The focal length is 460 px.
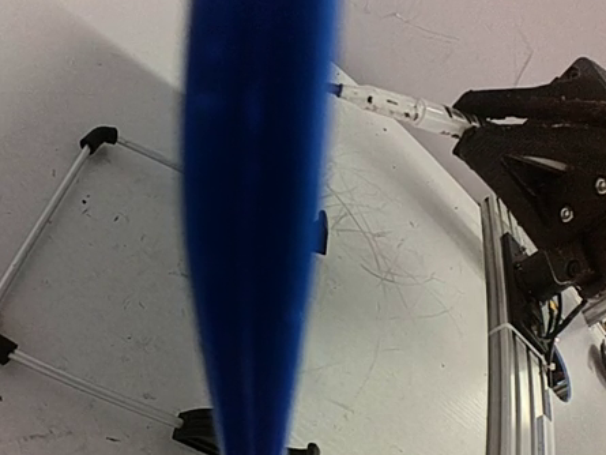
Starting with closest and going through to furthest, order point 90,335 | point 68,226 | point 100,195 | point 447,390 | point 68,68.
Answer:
point 90,335, point 68,226, point 100,195, point 68,68, point 447,390

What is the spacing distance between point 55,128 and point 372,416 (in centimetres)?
26.8

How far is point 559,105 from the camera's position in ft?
0.522

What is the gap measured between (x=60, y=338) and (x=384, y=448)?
8.02 inches

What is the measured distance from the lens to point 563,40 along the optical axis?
0.560 meters

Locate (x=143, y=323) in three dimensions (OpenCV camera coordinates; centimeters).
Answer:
(-7.8, 4.7, 21.6)

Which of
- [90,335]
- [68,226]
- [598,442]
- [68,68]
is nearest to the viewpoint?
[90,335]

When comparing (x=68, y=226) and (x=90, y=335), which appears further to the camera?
(x=68, y=226)

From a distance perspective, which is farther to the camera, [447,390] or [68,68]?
[447,390]

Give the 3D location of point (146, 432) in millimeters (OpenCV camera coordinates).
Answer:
(-68, 91, 183)

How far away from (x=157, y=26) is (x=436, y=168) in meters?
0.427

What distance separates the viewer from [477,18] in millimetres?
583

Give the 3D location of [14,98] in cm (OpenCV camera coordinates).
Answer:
(-17.6, -8.2, 24.0)

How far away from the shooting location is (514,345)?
450mm

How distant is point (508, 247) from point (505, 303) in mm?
124

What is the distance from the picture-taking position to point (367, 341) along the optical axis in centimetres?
31.9

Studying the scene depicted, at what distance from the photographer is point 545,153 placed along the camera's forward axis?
15.2cm

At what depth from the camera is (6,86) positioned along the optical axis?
0.241 m

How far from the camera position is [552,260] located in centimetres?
19.0

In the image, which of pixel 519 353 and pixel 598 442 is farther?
pixel 598 442

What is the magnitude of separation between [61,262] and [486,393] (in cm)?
36.7

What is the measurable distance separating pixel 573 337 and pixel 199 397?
2.149ft

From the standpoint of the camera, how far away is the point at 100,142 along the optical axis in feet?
0.839
